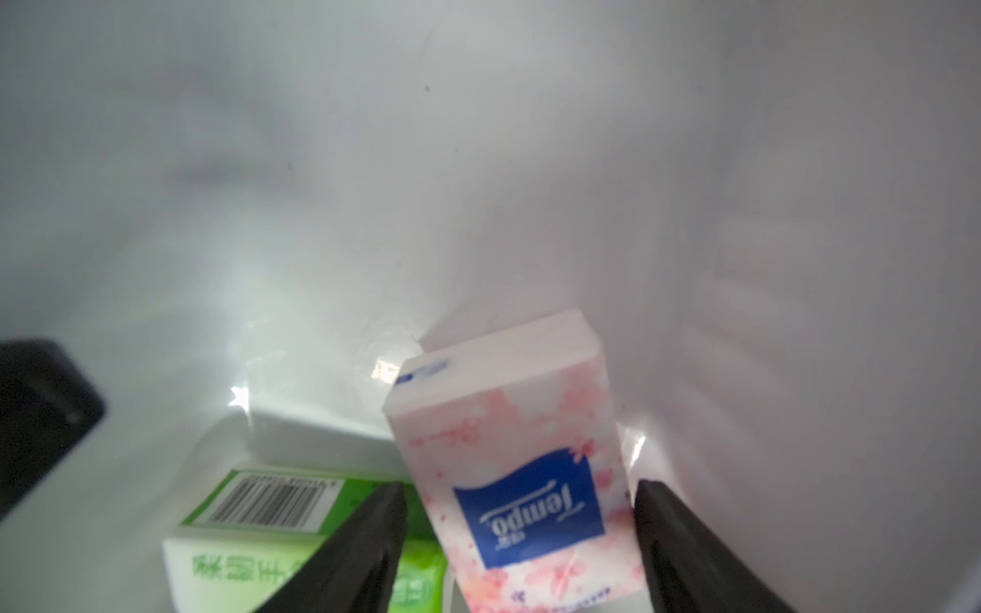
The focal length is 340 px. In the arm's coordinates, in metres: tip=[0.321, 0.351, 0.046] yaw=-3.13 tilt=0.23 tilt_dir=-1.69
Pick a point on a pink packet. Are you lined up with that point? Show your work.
Pink packet: pixel (509, 418)
Spot straight below the gripper: (517, 507)
Error right in the picture ≈ -0.003 m
Error up in the picture ≈ 0.029 m
Picture right, in the arm's axes = (cos(yaw), sin(yaw)) = (cos(-3.13), sin(-3.13)) = (-1.000, -0.012)
Picture up, in the arm's axes = (-sin(yaw), cos(yaw)) = (0.012, -1.000)
Move = error right × picture right + error up × picture up = -0.003 × (-1.000, -0.012) + 0.029 × (0.012, -1.000) = (0.003, -0.029) m
Goal = tip + move = (0.321, 0.351) + (0.003, -0.029) = (0.324, 0.322) m
Length of the move = √(0.003² + (-0.029)²) = 0.029 m
Lined up (within 0.02 m)? 0.029 ≥ 0.02, so no
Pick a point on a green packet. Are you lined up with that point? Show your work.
Green packet: pixel (264, 552)
Spot straight below the gripper: (517, 507)
Error right in the picture ≈ -0.066 m
Error up in the picture ≈ -0.008 m
Picture right, in the arm's axes = (cos(yaw), sin(yaw)) = (cos(-3.13), sin(-3.13)) = (-1.000, -0.012)
Picture up, in the arm's axes = (-sin(yaw), cos(yaw)) = (0.012, -1.000)
Move = error right × picture right + error up × picture up = -0.066 × (-1.000, -0.012) + (-0.008) × (0.012, -1.000) = (0.066, 0.009) m
Goal = tip + move = (0.321, 0.351) + (0.066, 0.009) = (0.387, 0.360) m
Length of the move = √(0.066² + 0.009²) = 0.067 m
Lined up (within 0.02 m)? 0.067 ≥ 0.02, so no
